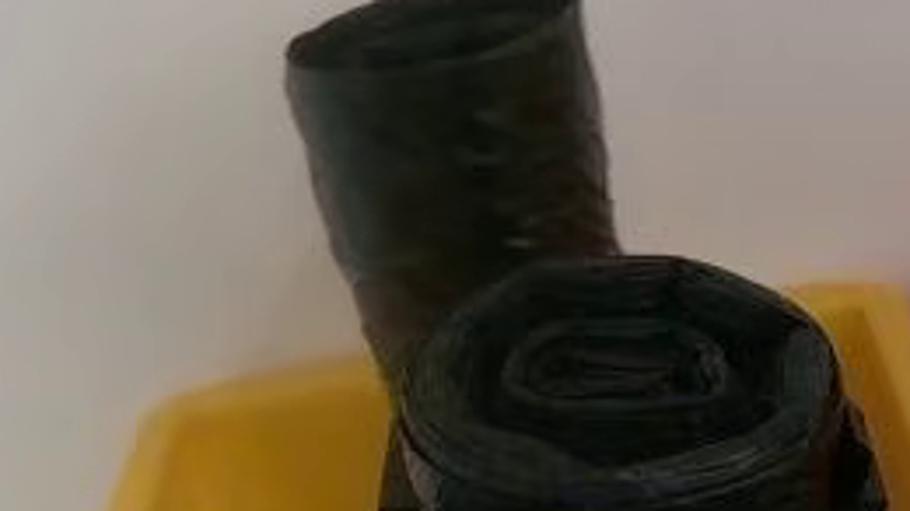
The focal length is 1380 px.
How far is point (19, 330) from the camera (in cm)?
35.2
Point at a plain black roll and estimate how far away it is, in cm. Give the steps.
Location: (463, 148)
Edge pixels: (316, 204), (602, 122)
Size in the image = sqrt((602 - 316)^2 + (204 - 122)^2) = 298 px
Physical size: about 5.2 cm
Distance from the camera = focal length * physical size / size in the image = 1380 * 5.2 / 298 = 24.1 cm
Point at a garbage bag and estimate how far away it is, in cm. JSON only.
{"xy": [603, 449], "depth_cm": 15.9}
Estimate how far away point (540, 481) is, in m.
0.155
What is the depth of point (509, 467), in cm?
15.7
